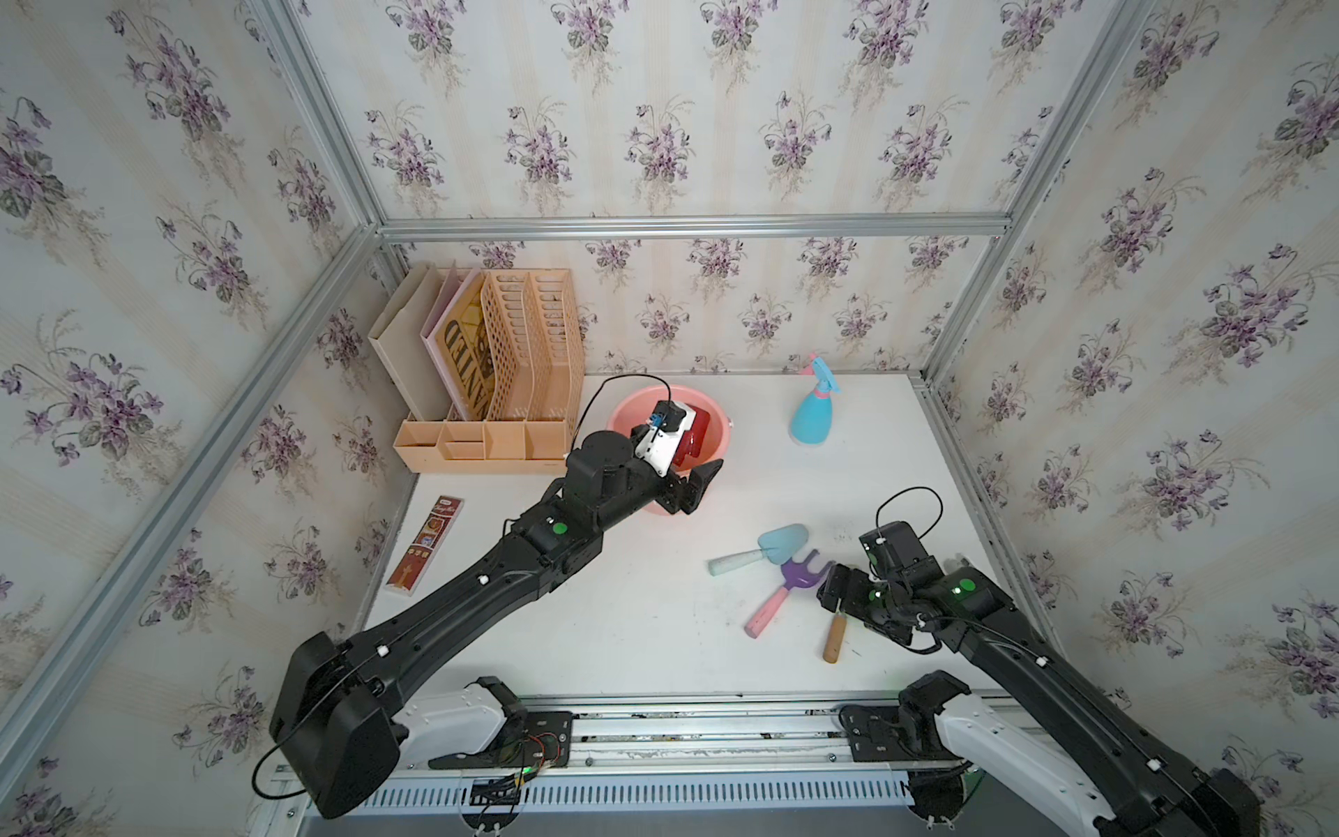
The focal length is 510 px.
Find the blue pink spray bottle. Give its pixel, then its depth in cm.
(812, 425), 110.0 cm
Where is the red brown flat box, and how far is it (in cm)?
(437, 523), 95.8 cm
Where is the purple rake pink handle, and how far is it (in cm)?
(793, 574), 91.0 cm
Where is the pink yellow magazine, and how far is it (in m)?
(457, 334), 0.944 m
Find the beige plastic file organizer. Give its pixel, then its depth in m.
(538, 309), 1.106 m
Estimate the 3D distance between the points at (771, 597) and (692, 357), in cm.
59.2
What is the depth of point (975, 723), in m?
0.600
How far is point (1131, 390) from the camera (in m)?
0.788
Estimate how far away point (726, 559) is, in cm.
92.4
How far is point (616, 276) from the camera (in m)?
1.083
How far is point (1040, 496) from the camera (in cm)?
95.0
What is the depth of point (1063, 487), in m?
0.901
